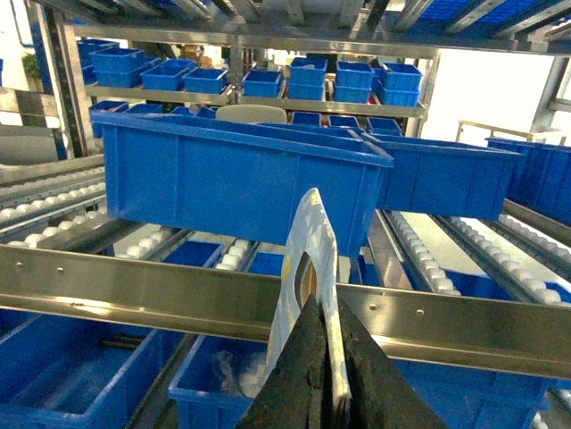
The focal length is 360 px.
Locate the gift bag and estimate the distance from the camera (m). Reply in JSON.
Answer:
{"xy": [307, 269], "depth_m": 0.123}

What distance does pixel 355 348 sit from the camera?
0.075 m

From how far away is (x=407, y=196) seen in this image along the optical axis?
0.861 meters

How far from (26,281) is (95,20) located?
97.0 centimetres

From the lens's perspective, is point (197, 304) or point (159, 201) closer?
point (197, 304)

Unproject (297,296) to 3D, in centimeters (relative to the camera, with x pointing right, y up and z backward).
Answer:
(0.2, -2.7, -13.1)

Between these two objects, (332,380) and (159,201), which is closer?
(332,380)

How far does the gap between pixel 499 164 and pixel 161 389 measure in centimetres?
102.2

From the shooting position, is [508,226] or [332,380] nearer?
[332,380]

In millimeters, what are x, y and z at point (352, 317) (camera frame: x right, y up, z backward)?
(14, -22, -84)

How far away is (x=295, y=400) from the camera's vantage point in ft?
0.205

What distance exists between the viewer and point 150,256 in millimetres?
577

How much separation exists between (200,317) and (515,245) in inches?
29.38

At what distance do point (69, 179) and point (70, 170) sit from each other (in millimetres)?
101

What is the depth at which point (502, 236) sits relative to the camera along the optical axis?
0.893 meters

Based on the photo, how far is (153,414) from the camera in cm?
87.9

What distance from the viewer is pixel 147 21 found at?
1103mm

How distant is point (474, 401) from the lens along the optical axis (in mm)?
818
